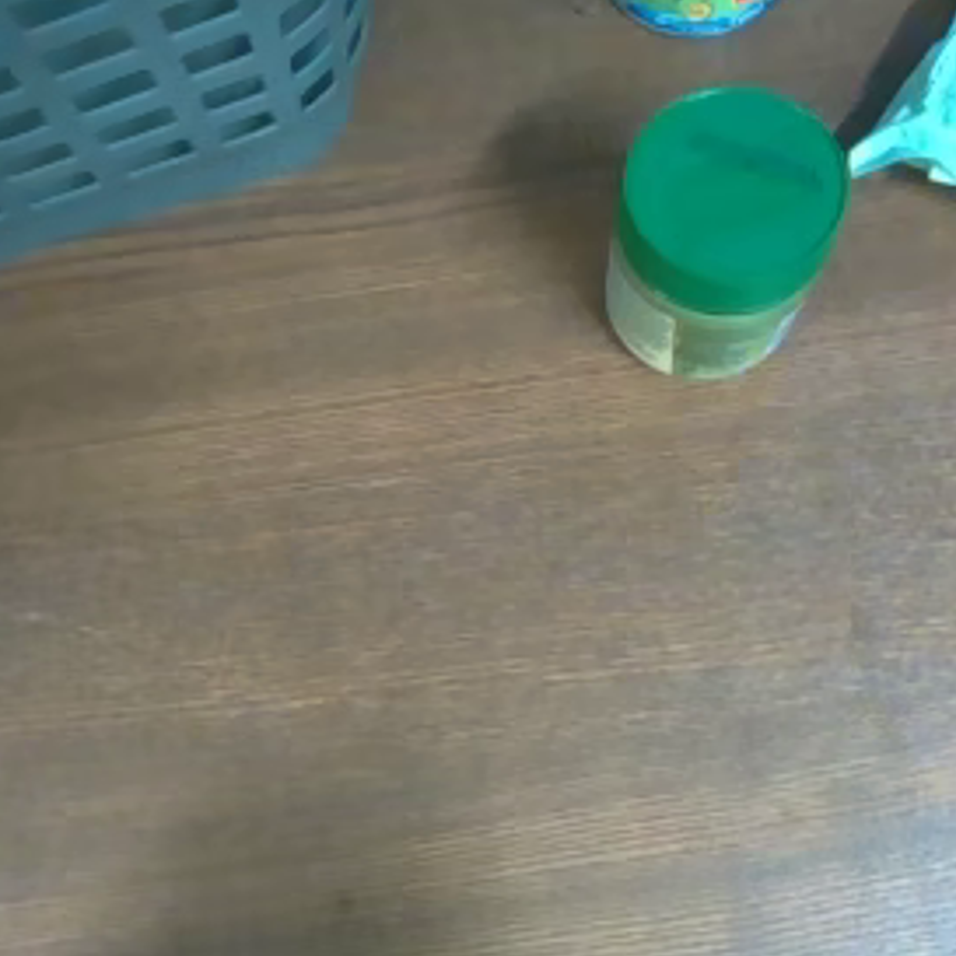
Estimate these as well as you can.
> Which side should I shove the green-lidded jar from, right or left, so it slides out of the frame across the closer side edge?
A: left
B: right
A
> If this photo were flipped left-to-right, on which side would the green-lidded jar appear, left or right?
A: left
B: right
A
